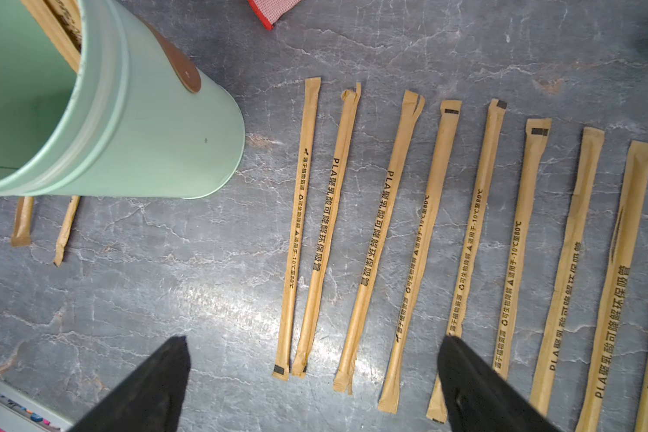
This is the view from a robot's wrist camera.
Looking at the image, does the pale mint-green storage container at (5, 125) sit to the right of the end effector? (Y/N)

N

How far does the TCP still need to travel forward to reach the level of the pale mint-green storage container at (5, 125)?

about 0.090 m

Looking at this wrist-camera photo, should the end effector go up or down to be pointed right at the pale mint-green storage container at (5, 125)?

up

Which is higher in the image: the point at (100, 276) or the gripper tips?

the point at (100, 276)

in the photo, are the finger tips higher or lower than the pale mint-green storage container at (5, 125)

lower

